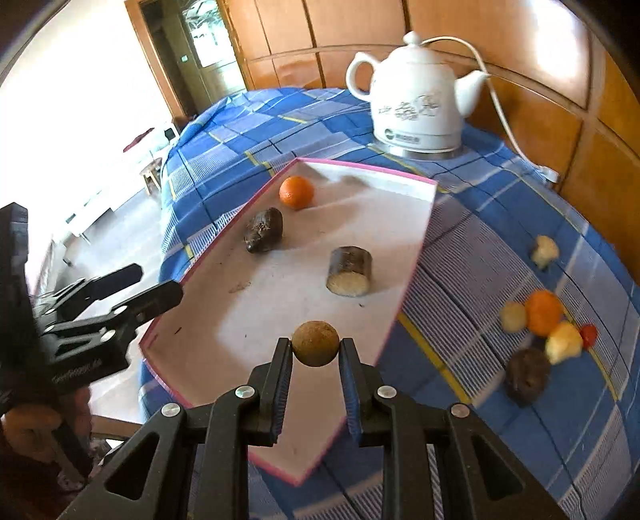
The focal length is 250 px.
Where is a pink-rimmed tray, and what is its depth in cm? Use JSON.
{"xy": [243, 300], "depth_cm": 22.2}
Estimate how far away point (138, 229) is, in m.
1.412
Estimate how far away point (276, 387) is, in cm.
8.3
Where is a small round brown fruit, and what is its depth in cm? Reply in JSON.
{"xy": [316, 340], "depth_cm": 11.3}
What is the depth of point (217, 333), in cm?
20.7
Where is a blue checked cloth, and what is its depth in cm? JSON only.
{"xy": [447, 351], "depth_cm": 16.5}
